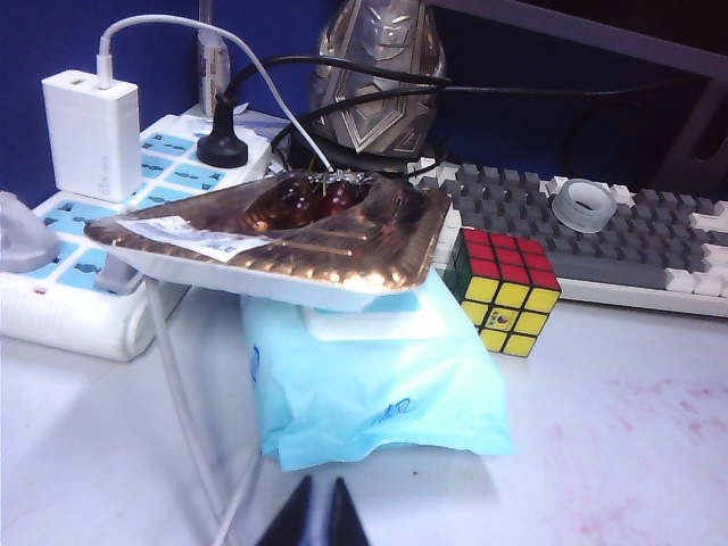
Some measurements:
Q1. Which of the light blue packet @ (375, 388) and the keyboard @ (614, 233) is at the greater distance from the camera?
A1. the keyboard

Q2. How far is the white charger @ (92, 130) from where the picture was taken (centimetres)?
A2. about 30.6 centimetres

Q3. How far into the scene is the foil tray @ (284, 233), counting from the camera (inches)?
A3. about 9.3 inches

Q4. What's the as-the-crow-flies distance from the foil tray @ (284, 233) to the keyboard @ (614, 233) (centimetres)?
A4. about 30.5 centimetres

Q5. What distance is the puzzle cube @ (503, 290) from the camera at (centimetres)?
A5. about 31.1 centimetres

